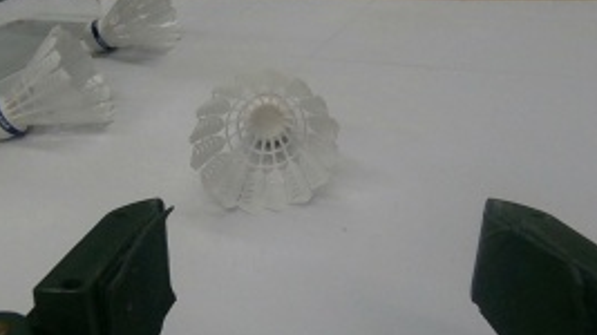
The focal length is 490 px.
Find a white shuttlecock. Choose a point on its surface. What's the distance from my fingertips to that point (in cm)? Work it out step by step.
Where the fingertips would meet: pixel (321, 256), depth ≈ 11.2 cm
White shuttlecock: pixel (264, 132), depth ≈ 22.4 cm
Forward = object depth - fingertip depth = 22.4 - 11.2 = 11.2 cm
Right of the fingertips ≈ -1.7 cm
Down from the fingertips ≈ -4.9 cm
Distance = √(forward² + right² + down²) = √(11.2² + (-1.7)² + (-4.9)²) = 12.3 cm
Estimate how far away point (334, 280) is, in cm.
18.3
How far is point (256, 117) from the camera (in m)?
0.220
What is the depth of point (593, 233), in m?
0.190
